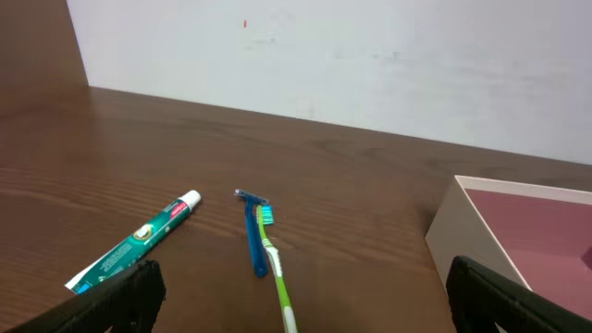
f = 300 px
From the end effector fingertips to the teal toothpaste tube at (130, 250) it is 24.8 cm.
Ignoring sideways offset, the white cap at (191, 197) is ahead of the fingertips along the gripper's axis by 22.4 cm.
Distance from the claw tips to the green toothbrush at (264, 209) is estimated at 26.5 cm.
Laterally, the white cap at (191, 197) lies away from the gripper tips by 12.2 cm to the left.
